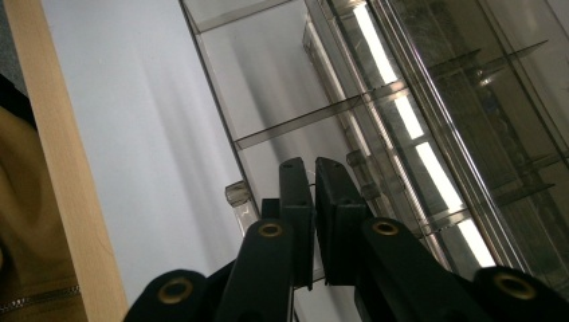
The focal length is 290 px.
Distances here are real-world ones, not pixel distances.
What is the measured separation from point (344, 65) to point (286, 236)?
146mm

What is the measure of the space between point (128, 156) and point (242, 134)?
86 millimetres

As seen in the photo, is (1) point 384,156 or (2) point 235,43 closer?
(1) point 384,156

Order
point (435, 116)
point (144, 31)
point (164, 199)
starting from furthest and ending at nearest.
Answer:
point (144, 31) → point (164, 199) → point (435, 116)

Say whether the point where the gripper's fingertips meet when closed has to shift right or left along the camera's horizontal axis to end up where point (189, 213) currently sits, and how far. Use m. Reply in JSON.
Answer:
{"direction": "left", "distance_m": 0.077}

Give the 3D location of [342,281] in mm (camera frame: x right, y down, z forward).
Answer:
(16, 32, 78)

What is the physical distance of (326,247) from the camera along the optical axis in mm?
80

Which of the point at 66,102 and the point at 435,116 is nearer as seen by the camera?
the point at 435,116

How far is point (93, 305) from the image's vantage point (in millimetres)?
214

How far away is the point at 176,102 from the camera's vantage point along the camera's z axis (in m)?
0.226

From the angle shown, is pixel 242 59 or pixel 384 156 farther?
pixel 242 59

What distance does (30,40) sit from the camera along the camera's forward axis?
9.65 inches

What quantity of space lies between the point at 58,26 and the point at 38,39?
0.107ft

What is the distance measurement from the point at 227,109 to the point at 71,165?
0.435 ft

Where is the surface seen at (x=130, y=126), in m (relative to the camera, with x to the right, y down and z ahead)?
(-0.116, -0.026, 0.221)

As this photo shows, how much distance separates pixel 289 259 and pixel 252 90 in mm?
189

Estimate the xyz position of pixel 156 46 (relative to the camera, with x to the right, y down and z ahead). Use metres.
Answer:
(-0.102, -0.092, 0.233)

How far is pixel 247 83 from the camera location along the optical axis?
23.2 centimetres

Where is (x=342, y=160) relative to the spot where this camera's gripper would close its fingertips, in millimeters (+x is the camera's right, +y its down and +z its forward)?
(37, -7, 113)

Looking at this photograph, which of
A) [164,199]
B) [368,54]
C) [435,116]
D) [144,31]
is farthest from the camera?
[144,31]

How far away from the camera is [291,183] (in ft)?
0.290

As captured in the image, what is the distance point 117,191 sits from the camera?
21.2 cm

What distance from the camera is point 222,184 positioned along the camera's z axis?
217 millimetres

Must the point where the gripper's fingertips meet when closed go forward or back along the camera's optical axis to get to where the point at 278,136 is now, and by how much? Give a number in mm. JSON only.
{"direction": "forward", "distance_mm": 113}

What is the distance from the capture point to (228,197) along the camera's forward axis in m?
0.126

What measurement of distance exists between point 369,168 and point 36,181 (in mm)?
262

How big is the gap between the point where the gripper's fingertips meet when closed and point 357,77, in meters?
0.087
